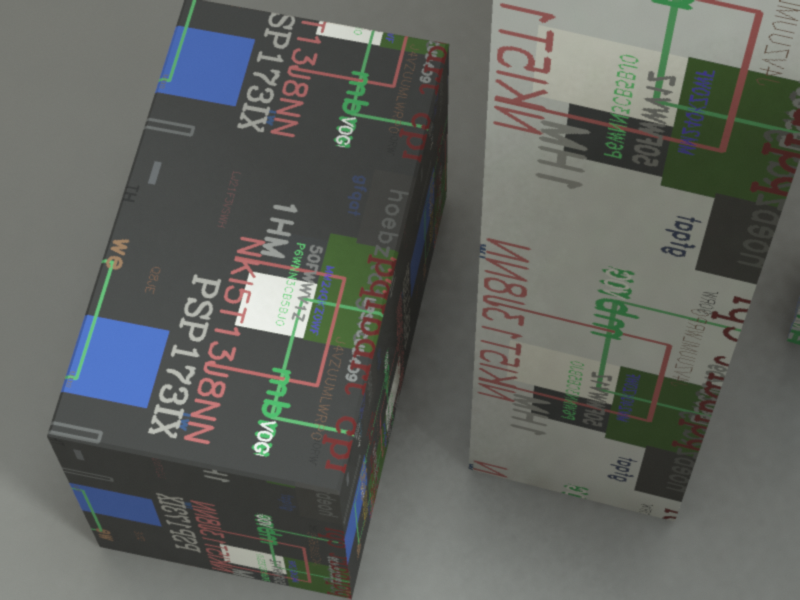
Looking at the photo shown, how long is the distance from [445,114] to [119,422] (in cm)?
12.1

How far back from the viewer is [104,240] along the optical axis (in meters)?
0.53

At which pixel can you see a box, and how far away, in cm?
[259, 297], 43.7 cm

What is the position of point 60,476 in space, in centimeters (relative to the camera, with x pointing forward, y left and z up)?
(50.2, 8.7, -4.5)

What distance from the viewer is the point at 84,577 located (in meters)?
0.49

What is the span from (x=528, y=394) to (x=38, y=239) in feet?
0.52

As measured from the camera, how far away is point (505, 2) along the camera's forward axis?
1.016 feet

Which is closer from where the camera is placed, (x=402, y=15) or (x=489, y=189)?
(x=489, y=189)

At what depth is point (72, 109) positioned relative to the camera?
0.55m

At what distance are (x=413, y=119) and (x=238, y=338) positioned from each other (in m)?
0.07

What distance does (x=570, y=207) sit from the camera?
363 mm

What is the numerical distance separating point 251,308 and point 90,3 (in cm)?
16.4

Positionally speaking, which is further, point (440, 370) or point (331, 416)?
point (440, 370)

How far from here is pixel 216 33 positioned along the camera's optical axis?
0.47 meters

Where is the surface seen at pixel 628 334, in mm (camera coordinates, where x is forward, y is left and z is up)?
(405, -47, -7)

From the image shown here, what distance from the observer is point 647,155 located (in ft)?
1.11

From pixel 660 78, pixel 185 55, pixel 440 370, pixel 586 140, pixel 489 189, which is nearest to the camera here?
pixel 660 78

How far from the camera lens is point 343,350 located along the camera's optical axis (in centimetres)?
43.1
